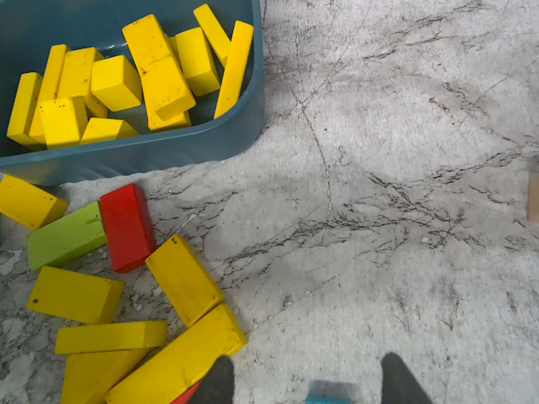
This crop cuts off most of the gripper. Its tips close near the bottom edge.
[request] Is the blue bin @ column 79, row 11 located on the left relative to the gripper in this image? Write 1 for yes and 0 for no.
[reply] 1
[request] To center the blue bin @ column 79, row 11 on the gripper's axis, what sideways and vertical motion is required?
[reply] left by 21.7 centimeters and up by 9.3 centimeters
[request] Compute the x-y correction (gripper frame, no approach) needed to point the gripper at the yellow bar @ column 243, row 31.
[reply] left by 5.1 centimeters and up by 7.9 centimeters
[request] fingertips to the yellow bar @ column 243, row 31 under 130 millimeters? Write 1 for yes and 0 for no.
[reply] 0
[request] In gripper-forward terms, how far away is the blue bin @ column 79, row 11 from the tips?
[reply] approx. 27.8 centimeters
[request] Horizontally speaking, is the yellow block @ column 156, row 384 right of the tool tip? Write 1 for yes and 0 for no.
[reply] 0
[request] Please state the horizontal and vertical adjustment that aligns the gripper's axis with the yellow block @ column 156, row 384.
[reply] left by 9.9 centimeters and down by 11.1 centimeters
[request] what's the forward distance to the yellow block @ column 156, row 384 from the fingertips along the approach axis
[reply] approx. 7.4 centimeters
